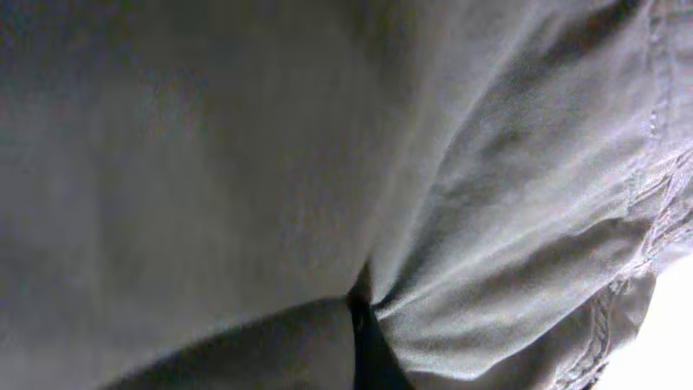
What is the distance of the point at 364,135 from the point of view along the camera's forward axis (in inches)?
3.85

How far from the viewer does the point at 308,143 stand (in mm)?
90

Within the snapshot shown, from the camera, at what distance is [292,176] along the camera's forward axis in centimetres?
9.1

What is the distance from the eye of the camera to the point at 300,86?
0.275ft

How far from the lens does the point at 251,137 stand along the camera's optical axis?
0.270ft

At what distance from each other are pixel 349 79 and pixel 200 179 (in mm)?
44

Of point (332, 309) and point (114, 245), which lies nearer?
point (114, 245)

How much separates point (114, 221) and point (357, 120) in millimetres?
62

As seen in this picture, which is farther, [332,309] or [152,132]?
[332,309]

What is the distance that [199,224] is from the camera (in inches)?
3.23

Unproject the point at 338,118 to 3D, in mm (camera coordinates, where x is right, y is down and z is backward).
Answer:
(-3, -20, -92)

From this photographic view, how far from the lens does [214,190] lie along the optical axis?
0.082 metres

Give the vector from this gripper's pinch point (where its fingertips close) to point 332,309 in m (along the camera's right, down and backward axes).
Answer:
(-0.004, 0.000, -0.010)

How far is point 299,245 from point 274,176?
21mm

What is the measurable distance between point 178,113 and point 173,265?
0.115 ft

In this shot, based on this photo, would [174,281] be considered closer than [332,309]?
Yes

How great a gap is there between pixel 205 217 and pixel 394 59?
0.209 ft

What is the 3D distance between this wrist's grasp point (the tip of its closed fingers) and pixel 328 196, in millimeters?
34

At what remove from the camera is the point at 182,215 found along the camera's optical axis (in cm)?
8.0

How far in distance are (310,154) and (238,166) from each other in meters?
0.018

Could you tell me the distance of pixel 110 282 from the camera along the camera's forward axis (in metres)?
0.076

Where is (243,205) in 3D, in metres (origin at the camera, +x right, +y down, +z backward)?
(-0.026, 0.002, -0.086)

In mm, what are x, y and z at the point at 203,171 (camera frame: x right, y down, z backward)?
(-33, -5, -79)
